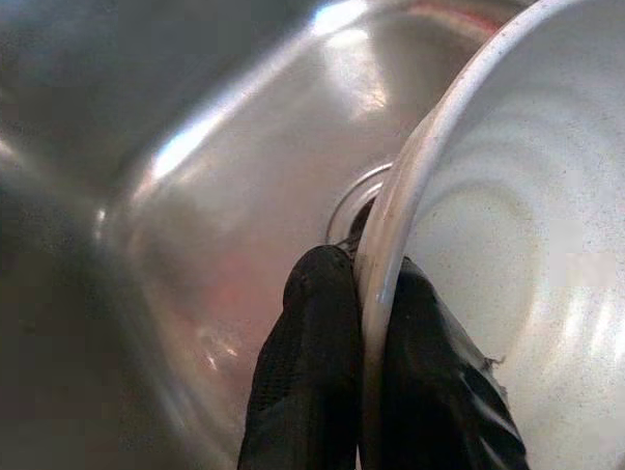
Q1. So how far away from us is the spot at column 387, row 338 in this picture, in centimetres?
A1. 6.6 cm, roughly.

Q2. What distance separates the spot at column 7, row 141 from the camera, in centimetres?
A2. The camera is 23.5 cm from the spot at column 7, row 141.

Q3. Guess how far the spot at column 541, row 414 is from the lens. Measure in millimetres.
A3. The depth is 150 mm.

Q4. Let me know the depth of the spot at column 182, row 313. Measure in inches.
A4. Its depth is about 10.7 in.

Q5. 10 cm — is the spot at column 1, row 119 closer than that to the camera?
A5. No

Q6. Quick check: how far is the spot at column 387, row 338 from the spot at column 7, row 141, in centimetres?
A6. Roughly 25.7 cm in a straight line.

